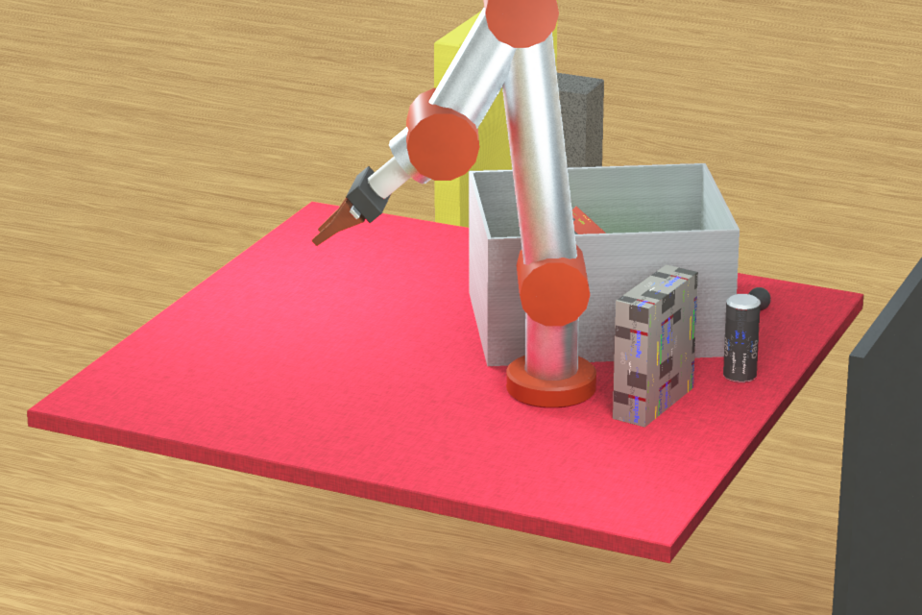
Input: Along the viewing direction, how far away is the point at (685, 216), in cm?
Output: ~442 cm
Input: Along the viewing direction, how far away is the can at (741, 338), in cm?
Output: ~408 cm
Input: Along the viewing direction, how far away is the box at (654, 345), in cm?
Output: ~393 cm
